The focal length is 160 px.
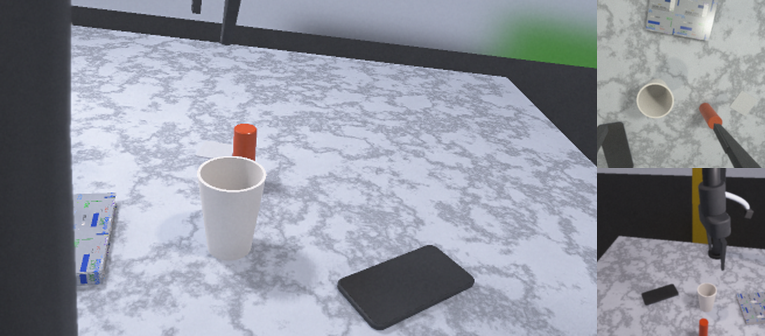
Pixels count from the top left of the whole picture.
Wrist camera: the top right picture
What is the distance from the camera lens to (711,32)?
0.39 m

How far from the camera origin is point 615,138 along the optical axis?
16.32 inches

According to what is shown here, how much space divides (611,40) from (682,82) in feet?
0.64

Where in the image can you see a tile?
(743,103)

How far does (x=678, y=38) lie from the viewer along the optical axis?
38.5cm

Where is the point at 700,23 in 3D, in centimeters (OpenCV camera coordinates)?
(4.1, -13.2, 36.8)

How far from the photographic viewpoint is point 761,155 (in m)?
0.48

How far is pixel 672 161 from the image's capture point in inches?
18.01

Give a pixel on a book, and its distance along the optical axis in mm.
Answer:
(683, 9), 358 mm

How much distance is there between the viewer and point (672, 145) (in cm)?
44.6

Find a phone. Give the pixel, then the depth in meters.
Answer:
(617, 148), 0.421 meters

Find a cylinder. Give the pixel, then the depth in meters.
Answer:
(710, 115), 0.353 meters

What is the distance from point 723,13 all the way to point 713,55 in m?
0.09

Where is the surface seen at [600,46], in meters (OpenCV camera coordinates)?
(-0.189, -0.090, 0.368)

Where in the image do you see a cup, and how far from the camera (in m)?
(655, 99), 0.393 m

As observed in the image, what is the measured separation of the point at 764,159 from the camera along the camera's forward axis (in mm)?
486

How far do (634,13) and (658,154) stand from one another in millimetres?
371

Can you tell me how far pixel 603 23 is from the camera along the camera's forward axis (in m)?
0.36
